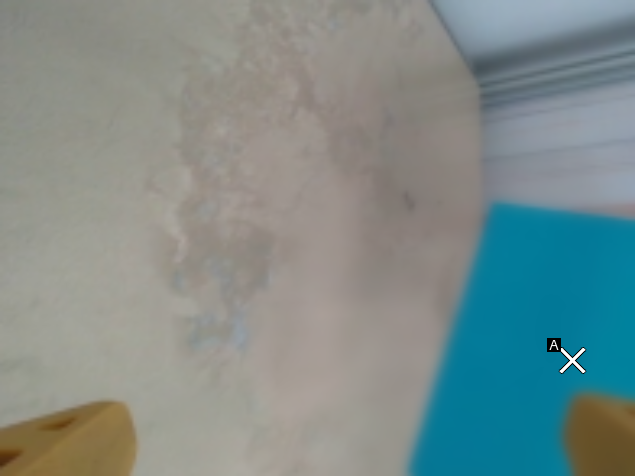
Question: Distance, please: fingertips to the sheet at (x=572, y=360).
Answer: approx. 21.1 centimetres

